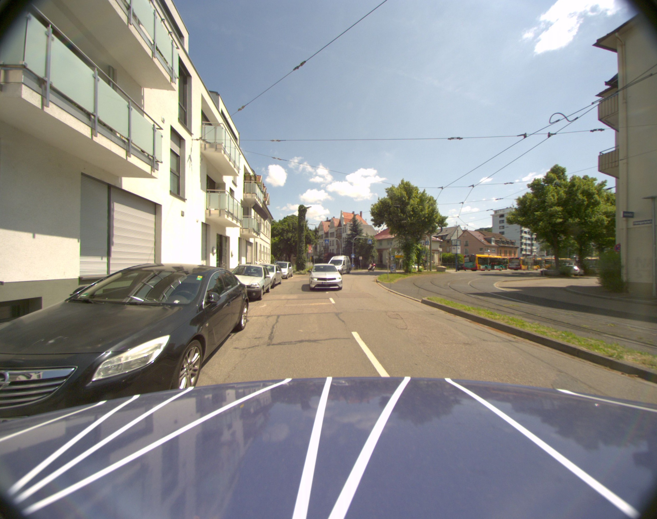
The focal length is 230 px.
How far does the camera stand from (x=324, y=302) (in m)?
9.59

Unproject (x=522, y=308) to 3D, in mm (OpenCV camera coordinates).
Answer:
(7330, 1761, 8784)

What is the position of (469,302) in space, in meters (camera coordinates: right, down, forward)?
(6.12, 1.76, 10.08)

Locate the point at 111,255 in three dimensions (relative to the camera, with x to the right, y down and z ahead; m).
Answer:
(-5.89, -0.17, 6.22)

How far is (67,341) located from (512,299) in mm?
13994

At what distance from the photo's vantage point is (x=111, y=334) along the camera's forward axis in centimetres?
238

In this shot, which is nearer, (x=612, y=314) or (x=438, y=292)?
(x=612, y=314)

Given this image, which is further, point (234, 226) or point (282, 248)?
point (282, 248)

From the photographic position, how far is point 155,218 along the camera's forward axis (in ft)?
26.0

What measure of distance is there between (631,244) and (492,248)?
238 ft

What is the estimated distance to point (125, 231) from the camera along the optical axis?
6.71 m

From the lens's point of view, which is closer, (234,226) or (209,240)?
(209,240)

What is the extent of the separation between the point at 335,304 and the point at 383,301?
7.50 feet

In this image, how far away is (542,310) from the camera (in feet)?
27.8

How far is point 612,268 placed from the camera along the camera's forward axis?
12075 millimetres

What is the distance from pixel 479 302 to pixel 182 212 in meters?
13.2

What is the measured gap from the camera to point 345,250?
236 feet

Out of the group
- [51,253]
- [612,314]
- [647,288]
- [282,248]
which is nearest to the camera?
[51,253]

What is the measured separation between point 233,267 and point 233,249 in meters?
1.26

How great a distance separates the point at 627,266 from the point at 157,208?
21.2 metres

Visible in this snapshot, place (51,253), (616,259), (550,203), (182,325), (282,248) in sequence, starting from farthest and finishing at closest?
(282,248), (550,203), (616,259), (51,253), (182,325)

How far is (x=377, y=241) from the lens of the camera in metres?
58.2

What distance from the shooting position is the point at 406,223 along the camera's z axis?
88.4 ft
